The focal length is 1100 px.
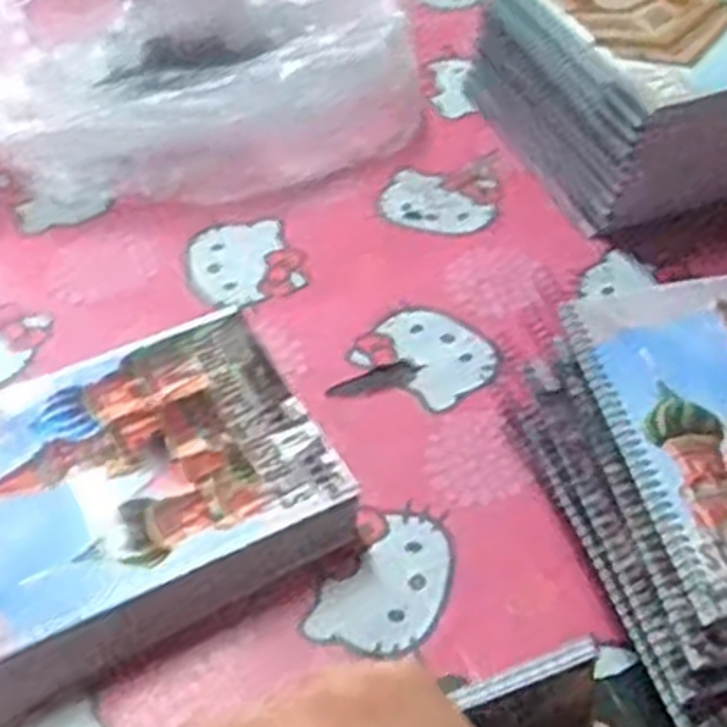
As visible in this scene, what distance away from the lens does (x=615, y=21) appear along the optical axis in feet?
2.360

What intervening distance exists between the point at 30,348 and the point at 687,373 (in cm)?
38.5

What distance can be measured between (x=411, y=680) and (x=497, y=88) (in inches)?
21.48

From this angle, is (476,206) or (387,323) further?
(476,206)

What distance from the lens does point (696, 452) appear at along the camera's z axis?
0.539 m

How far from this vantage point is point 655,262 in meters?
0.736

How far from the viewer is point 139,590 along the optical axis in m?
0.526

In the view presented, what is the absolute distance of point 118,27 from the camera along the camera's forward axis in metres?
0.877

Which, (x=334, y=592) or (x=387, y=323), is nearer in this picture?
(x=334, y=592)

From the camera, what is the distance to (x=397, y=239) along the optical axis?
75.1 centimetres

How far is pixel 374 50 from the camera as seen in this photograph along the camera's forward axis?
77.7 centimetres

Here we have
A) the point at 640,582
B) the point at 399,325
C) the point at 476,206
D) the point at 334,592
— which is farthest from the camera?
the point at 476,206

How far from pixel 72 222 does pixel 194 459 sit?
260 millimetres

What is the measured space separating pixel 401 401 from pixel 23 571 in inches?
8.98

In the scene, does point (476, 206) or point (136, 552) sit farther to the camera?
point (476, 206)

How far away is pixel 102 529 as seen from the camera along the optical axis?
544 mm

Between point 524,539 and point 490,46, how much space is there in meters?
0.383

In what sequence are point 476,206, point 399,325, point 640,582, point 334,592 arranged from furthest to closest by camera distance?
point 476,206, point 399,325, point 334,592, point 640,582

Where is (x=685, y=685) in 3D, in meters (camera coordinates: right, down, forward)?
(0.143, 0.141, 0.489)

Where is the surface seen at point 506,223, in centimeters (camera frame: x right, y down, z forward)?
(10.0, -9.8, 75.6)

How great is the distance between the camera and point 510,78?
775 mm

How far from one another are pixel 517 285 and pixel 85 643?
1.104ft

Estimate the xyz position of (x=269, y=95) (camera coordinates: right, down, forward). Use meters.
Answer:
(-0.063, -0.181, 0.735)
